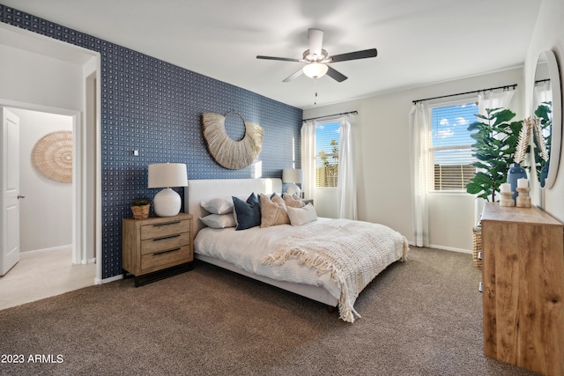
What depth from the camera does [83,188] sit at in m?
3.56

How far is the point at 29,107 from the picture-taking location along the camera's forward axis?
3080 mm

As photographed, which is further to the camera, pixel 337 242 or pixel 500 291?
pixel 337 242

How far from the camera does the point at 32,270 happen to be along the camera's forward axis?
3283mm

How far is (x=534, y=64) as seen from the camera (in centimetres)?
266

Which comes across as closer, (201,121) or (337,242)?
(337,242)

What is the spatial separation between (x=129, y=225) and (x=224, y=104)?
2317 millimetres

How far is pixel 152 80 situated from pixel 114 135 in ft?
2.85

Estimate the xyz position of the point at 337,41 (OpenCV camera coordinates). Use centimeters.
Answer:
(62, -163, 292)

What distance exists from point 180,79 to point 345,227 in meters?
2.96

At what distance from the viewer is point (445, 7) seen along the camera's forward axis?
92.0 inches

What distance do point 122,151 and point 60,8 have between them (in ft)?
4.51

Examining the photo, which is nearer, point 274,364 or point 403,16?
point 274,364

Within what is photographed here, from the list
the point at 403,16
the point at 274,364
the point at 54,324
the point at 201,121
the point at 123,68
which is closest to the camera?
the point at 274,364

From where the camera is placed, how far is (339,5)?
229 centimetres

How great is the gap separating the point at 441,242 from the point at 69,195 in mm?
6248

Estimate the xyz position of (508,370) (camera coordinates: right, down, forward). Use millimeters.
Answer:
(1341, 1078, 1548)

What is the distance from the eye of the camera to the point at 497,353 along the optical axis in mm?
1636

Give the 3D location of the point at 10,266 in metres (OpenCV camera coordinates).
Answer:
(-3.42, 0.99, 3.29)

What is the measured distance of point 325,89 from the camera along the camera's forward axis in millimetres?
4473

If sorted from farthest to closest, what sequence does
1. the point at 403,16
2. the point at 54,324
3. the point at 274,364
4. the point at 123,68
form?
the point at 123,68, the point at 403,16, the point at 54,324, the point at 274,364

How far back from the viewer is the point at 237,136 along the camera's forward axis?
439cm

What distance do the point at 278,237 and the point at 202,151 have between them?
6.28ft
